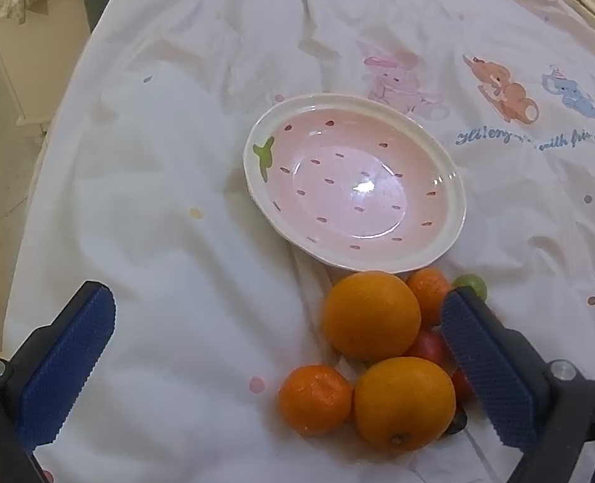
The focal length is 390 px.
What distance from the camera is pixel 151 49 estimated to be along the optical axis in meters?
0.362

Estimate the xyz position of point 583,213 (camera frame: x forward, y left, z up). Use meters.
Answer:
(0.348, -0.321, 0.016)

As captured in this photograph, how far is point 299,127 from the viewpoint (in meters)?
0.355

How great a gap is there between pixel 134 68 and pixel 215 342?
296 millimetres

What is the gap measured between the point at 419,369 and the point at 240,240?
0.150 m

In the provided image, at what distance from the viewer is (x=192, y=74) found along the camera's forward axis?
372mm

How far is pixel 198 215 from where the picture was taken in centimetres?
27.1

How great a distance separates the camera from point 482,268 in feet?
0.990

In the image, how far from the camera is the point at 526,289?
29.1cm

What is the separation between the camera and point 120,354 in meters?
0.209

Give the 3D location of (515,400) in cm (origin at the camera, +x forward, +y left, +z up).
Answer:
(7.0, -4.7, -3.6)

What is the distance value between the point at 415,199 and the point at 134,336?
0.860ft

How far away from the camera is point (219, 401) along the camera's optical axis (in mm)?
214

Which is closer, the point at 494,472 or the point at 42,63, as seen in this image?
the point at 494,472

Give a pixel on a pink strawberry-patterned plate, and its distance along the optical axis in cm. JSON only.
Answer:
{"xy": [448, 188], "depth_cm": 33.6}

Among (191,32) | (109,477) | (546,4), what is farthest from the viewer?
(546,4)

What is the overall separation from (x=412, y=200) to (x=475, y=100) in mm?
187

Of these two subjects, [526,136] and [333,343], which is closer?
[333,343]
